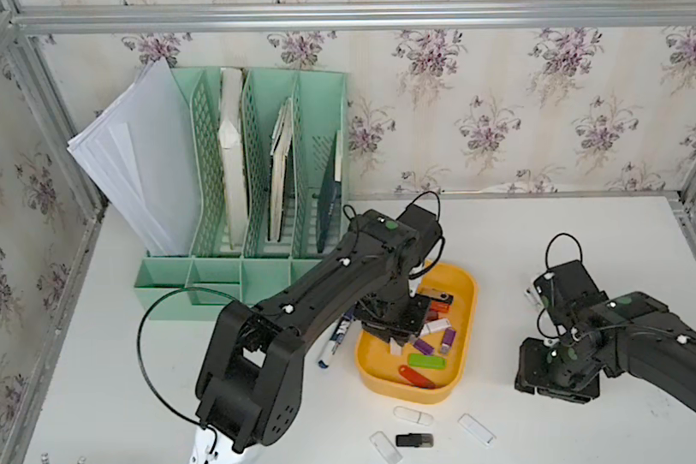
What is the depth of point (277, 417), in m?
0.61
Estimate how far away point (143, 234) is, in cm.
101.0
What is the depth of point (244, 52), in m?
1.05
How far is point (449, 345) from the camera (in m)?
1.02
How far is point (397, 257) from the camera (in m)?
0.73
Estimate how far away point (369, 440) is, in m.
0.91
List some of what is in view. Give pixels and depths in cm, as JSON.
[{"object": "red rounded usb drive", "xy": [405, 371], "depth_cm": 98.4}, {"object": "white green-band usb drive", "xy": [421, 417], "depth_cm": 93.2}, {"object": "beige notebook in organizer", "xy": [283, 132], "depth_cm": 103.0}, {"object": "white flat usb drive", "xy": [478, 434], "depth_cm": 92.1}, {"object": "white paper stack", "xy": [142, 151], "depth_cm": 96.5}, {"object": "white book in organizer", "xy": [233, 128], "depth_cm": 94.5}]
